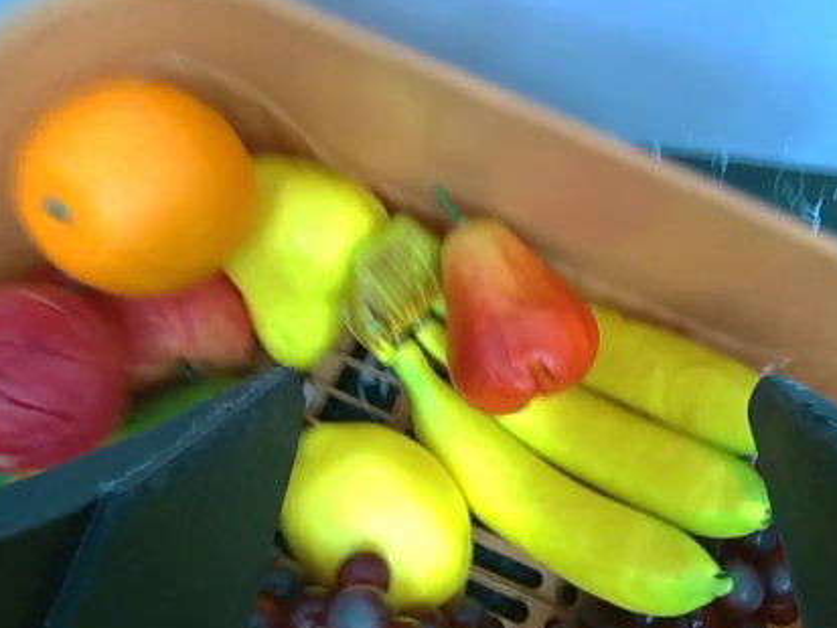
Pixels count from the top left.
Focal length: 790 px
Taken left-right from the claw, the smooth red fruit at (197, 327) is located 13 cm left.
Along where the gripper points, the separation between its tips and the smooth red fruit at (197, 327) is 11 cm.
